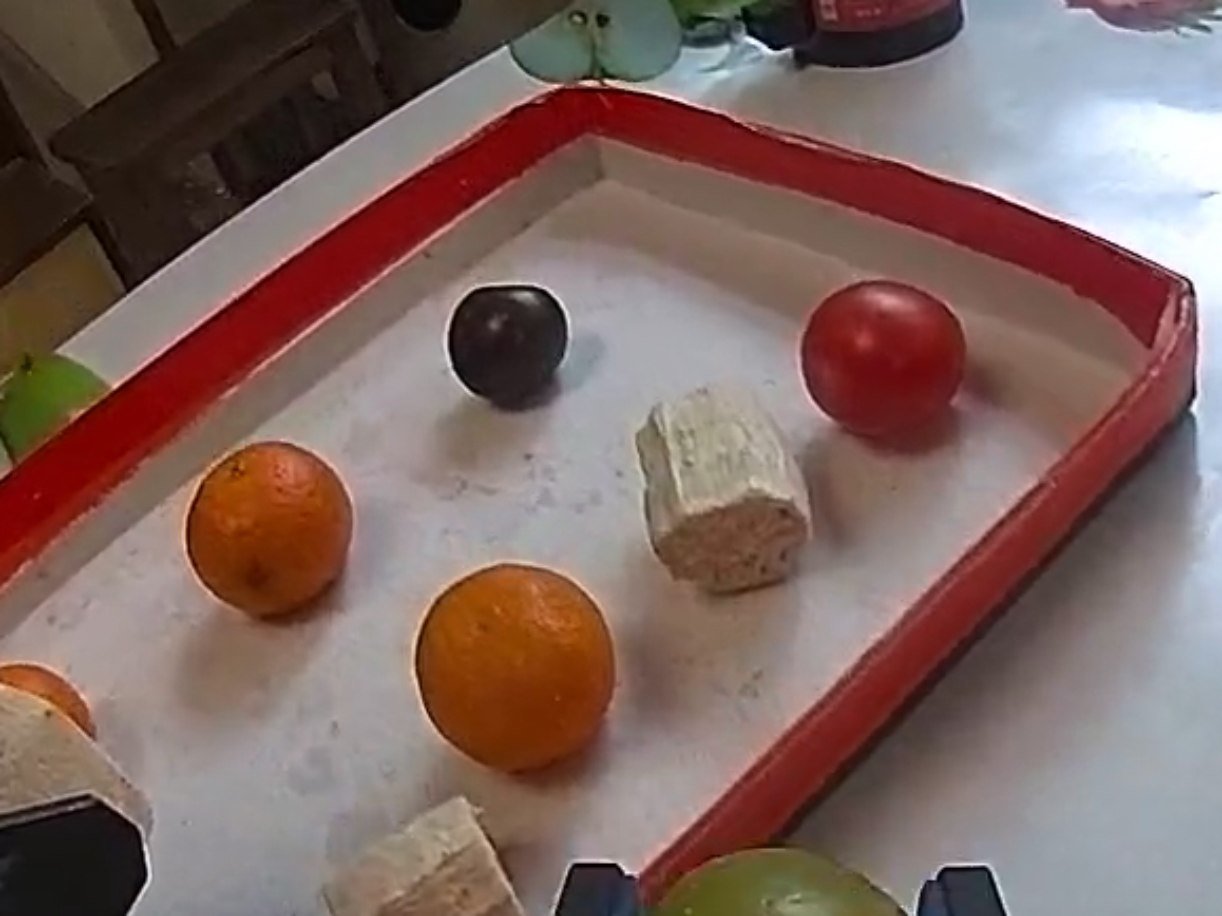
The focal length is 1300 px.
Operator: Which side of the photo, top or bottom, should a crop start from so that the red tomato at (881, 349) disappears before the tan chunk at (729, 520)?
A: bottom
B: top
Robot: B
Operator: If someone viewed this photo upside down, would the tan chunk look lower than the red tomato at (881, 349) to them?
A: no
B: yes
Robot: A
